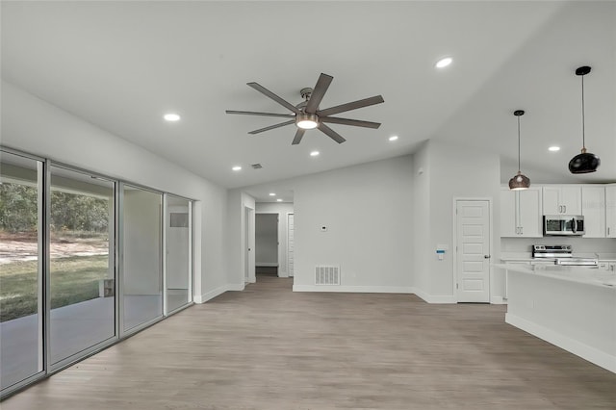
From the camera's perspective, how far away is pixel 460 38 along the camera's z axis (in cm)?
317

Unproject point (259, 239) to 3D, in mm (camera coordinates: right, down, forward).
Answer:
(-1890, 1329, 13469)

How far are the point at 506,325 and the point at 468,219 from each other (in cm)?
225

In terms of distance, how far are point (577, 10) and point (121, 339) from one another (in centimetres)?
596

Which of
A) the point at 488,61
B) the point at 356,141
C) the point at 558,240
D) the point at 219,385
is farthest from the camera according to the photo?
the point at 558,240

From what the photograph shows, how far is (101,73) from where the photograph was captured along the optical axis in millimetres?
2723

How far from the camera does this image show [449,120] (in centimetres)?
578

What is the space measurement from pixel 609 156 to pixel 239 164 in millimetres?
6658

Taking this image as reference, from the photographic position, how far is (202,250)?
6.90 meters

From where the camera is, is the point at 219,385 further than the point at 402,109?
No

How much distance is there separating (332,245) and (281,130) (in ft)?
13.3

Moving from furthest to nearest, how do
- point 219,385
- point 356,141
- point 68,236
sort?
point 356,141 → point 68,236 → point 219,385

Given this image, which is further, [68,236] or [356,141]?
[356,141]

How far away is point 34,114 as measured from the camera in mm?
2994

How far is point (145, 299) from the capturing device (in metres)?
6.92

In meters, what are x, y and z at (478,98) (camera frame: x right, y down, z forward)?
(2.40, -1.50, 4.88)

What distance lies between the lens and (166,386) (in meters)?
3.11

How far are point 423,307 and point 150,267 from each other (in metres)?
5.49

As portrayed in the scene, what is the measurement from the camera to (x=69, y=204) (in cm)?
451

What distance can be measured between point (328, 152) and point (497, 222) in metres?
3.67

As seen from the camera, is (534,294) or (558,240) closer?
(534,294)

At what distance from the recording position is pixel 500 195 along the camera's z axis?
6.99 m

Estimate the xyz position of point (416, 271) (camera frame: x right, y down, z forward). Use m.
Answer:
(2.43, 1.50, 7.76)
